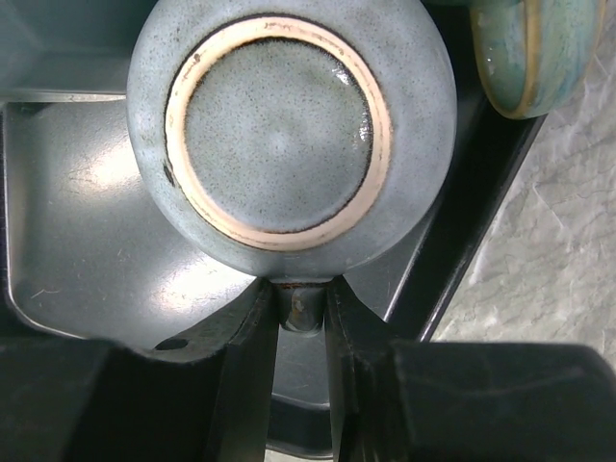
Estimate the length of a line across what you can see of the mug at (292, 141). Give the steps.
True size: about 9.0 cm
Opposite edges: (131, 141), (453, 141)
Size in pixels = 453 - 131 = 322 px
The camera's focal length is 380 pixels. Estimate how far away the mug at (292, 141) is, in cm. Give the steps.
Depth = focal length * true size / size in pixels = 380 * 9.0 / 322 = 10.6 cm
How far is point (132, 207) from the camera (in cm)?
19.1
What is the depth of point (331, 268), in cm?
11.6
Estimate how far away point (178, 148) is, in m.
0.102
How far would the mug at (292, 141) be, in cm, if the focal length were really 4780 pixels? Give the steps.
Depth = focal length * true size / size in pixels = 4780 * 9.0 / 322 = 133.6 cm
